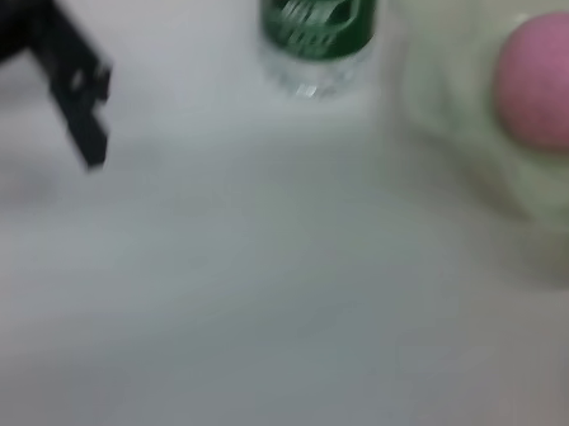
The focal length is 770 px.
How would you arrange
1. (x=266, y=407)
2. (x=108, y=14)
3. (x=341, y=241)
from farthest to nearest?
1. (x=108, y=14)
2. (x=341, y=241)
3. (x=266, y=407)

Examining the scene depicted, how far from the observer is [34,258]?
13.56 inches

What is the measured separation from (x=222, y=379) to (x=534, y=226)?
6.36 inches

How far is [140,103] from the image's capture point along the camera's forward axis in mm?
400

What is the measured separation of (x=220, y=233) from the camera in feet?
1.164

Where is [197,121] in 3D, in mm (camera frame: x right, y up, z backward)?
(-44, 47, -394)

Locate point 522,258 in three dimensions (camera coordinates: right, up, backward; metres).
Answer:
(0.108, -0.021, -0.352)

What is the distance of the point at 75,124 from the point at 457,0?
21.6 centimetres

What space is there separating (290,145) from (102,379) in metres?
0.149

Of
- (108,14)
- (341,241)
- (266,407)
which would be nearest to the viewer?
(266,407)

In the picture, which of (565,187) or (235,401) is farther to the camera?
(565,187)

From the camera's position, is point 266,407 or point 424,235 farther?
point 424,235

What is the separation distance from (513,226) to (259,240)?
0.118m

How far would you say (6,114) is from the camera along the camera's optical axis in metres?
0.393

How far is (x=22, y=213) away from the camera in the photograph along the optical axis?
358mm

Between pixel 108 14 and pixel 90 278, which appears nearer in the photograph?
pixel 90 278

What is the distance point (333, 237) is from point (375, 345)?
0.057 m

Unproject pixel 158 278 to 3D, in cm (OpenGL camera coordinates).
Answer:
(-5.6, -2.9, -34.0)

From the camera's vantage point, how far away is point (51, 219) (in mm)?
357

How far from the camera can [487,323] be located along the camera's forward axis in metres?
0.333

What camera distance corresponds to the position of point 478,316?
335 millimetres

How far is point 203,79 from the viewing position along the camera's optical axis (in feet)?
1.348

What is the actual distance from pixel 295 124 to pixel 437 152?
2.85 inches
